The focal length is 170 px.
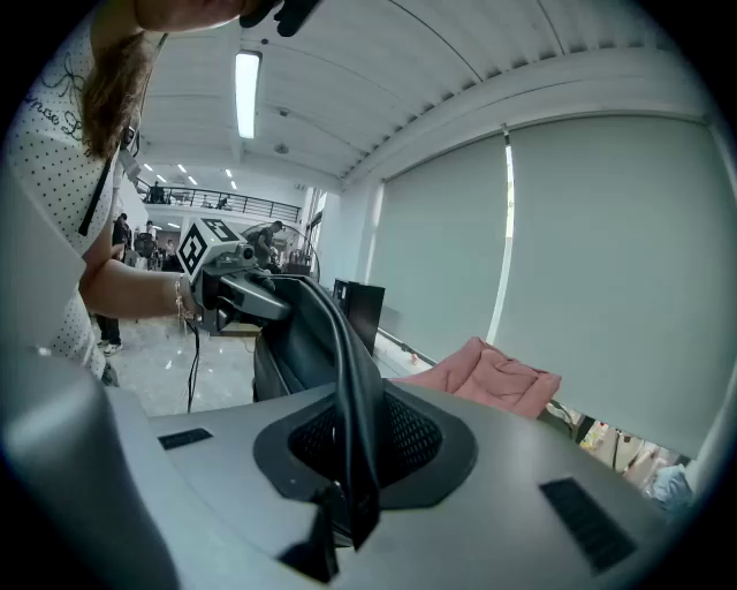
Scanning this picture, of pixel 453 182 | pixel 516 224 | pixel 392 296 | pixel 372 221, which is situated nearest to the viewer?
pixel 516 224

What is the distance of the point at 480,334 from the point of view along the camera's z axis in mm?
1141

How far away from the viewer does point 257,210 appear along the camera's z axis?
568.1 centimetres

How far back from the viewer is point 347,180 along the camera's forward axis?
2811 millimetres

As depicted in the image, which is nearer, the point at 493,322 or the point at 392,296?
the point at 493,322

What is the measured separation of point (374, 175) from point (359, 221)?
0.733 meters

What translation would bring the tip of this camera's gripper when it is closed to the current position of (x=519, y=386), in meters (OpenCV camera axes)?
(0.778, 0.416, 0.558)

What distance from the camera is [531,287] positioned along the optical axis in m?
0.870

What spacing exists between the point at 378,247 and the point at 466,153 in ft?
4.918

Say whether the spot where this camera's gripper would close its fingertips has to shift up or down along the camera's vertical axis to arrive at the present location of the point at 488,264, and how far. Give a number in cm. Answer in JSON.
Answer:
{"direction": "up", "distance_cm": 27.7}

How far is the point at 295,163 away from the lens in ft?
8.109

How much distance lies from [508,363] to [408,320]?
3.489ft

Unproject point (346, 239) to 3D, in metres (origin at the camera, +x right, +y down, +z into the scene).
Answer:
(-0.375, -0.906, 2.739)

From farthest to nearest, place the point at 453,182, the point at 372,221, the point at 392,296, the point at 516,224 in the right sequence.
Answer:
the point at 372,221, the point at 392,296, the point at 453,182, the point at 516,224

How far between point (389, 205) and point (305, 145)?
1573mm

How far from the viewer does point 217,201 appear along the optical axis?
15.969 feet

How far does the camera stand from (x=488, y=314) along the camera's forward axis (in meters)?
1.107

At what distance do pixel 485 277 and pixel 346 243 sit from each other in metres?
2.118

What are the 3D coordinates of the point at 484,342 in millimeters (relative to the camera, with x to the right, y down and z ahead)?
(764, 319, 1015)

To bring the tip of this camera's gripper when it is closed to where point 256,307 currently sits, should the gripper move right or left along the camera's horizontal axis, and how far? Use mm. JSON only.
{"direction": "left", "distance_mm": 126}

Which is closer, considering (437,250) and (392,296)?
(437,250)

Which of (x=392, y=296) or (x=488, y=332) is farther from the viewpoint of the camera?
(x=392, y=296)

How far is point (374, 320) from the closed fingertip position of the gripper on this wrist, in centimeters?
160.9

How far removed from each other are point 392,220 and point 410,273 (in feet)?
2.625

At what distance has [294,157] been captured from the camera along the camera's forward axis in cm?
229.5

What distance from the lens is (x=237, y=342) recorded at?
1.935m

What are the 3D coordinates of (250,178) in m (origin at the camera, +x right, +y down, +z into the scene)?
(-4.417, -4.355, 5.026)
